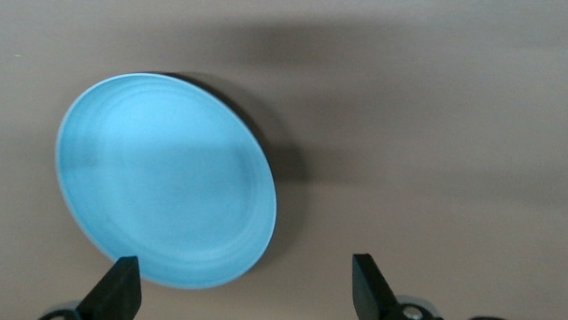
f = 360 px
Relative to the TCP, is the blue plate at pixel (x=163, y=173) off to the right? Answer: No
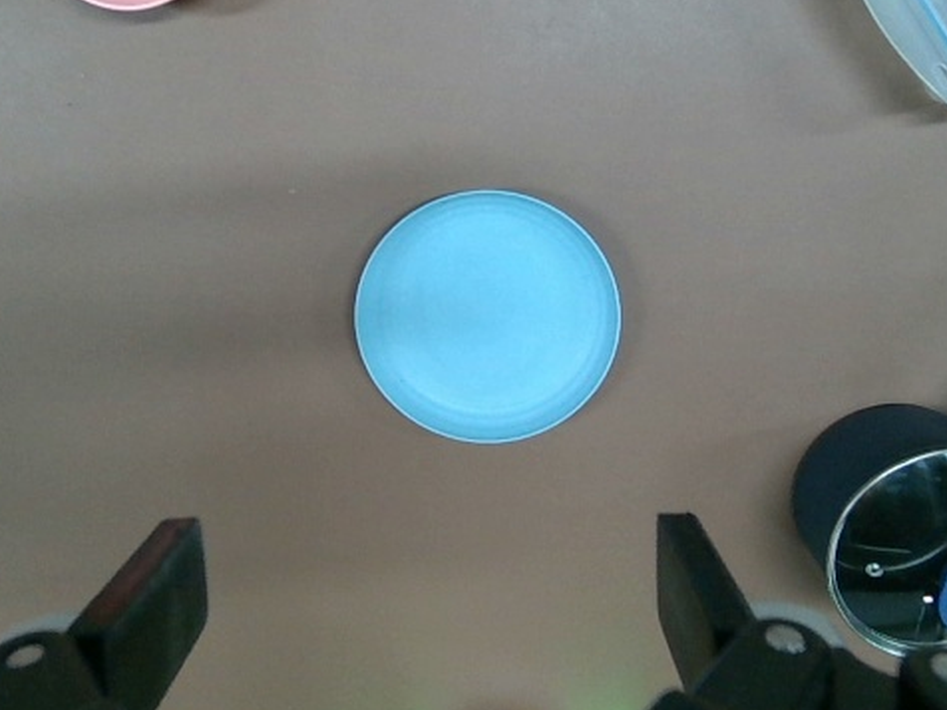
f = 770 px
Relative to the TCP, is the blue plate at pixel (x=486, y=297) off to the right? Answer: Yes
